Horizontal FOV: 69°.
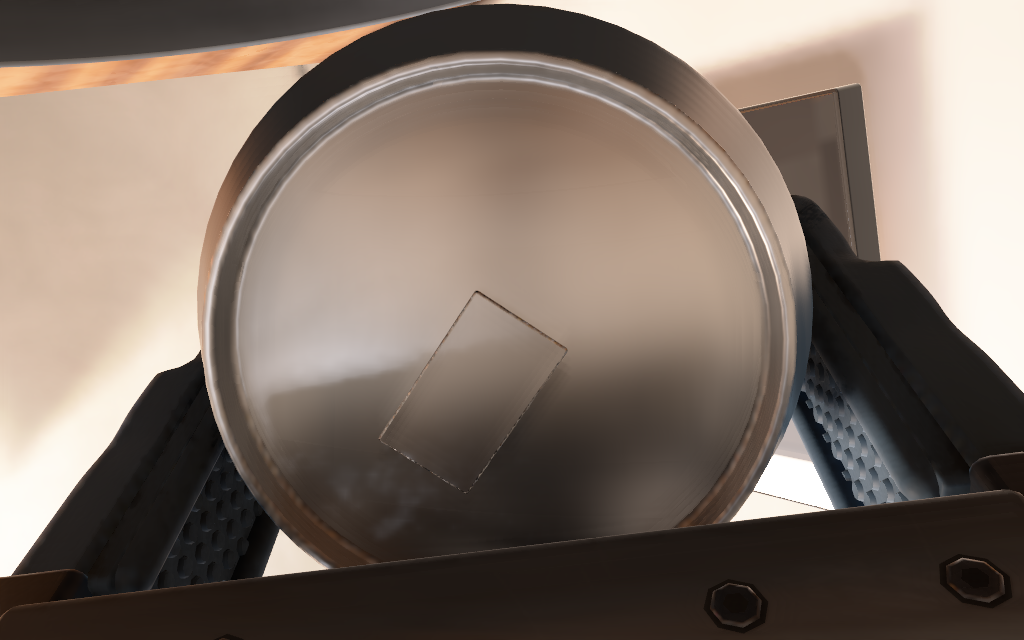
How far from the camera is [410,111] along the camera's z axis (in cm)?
8.9

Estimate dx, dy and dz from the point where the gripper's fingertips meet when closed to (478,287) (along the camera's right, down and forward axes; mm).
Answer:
(-7, 0, -60)

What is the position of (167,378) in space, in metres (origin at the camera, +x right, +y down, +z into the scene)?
(-0.057, 0.010, 0.124)

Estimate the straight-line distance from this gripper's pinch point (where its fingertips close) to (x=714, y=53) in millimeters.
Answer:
239

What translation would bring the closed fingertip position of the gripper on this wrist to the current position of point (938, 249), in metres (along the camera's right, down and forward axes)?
(0.164, -0.024, 0.137)

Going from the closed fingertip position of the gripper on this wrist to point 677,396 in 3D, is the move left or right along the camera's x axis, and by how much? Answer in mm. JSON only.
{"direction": "right", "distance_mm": 19}

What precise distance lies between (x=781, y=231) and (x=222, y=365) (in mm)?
74

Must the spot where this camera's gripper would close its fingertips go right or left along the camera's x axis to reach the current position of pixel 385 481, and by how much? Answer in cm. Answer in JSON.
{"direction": "left", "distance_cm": 1.9}

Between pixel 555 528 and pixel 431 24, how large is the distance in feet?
0.22

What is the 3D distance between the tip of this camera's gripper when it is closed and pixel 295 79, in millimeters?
2320

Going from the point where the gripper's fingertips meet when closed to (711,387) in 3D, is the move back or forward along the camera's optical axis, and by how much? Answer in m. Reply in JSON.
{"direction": "back", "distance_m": 0.058}

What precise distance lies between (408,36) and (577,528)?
0.07m

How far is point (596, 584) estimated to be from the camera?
62 mm

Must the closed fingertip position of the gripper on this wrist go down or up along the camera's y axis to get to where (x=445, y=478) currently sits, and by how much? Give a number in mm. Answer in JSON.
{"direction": "down", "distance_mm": 25}

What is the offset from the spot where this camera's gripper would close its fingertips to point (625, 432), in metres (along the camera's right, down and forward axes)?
(0.012, 0.019, -0.056)

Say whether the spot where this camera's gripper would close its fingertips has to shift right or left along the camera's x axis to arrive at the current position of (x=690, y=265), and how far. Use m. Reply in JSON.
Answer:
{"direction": "right", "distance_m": 0.020}

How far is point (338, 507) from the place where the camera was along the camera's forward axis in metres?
0.10

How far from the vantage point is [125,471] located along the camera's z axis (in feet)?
0.34

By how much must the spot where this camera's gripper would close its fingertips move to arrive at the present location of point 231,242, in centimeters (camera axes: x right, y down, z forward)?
(-3.7, -0.5, -6.3)

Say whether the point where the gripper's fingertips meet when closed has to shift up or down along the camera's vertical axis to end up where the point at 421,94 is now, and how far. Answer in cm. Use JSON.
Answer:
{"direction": "up", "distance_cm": 2.3}
